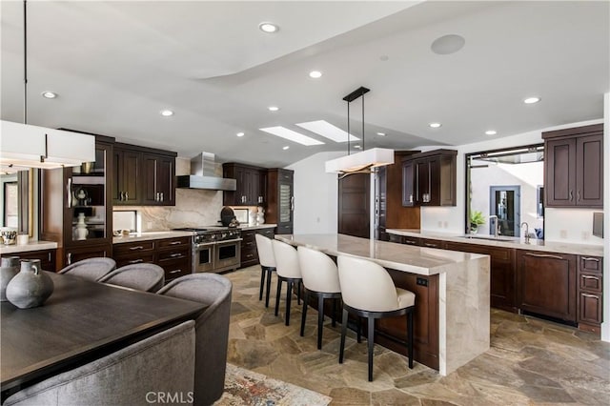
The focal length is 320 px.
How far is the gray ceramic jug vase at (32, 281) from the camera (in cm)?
172.9
